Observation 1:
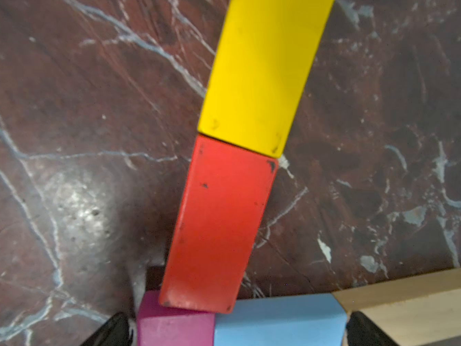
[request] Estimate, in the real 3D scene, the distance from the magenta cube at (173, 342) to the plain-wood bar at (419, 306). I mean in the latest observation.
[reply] I'd say 116 millimetres.
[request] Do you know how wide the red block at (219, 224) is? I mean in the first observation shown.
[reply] Just about 29 millimetres.
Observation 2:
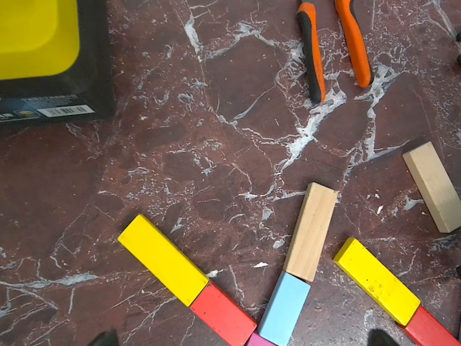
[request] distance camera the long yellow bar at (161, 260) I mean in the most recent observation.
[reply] Roughly 283 millimetres.
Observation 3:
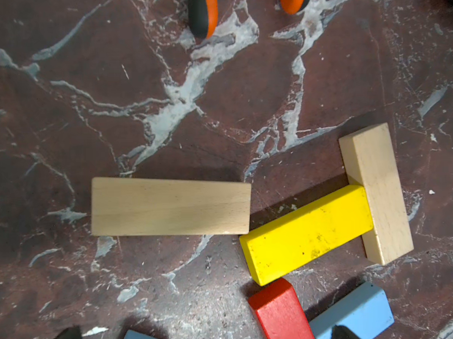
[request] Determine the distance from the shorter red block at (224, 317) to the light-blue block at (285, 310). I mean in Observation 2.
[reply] approx 58 millimetres
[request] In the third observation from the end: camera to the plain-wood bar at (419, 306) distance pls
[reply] The depth is 113 millimetres.
